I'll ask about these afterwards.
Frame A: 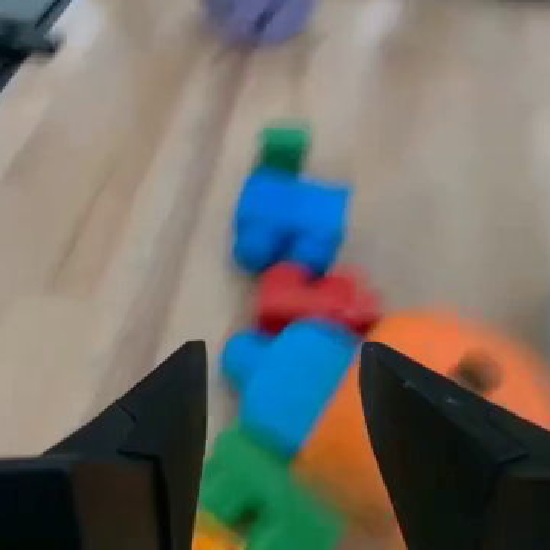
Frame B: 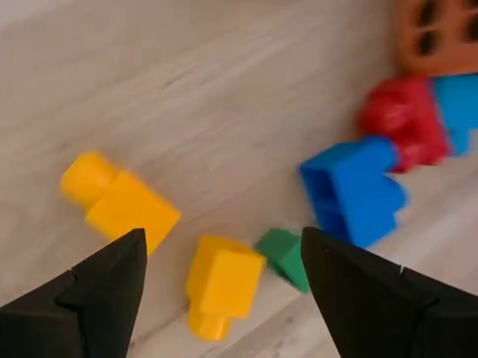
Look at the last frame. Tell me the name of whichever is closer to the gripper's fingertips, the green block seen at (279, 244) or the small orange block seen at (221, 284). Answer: small orange block
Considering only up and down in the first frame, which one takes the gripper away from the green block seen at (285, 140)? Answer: down
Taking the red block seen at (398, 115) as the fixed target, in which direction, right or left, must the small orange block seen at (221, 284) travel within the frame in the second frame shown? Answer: right
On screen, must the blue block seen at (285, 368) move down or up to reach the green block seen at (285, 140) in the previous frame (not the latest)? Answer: up
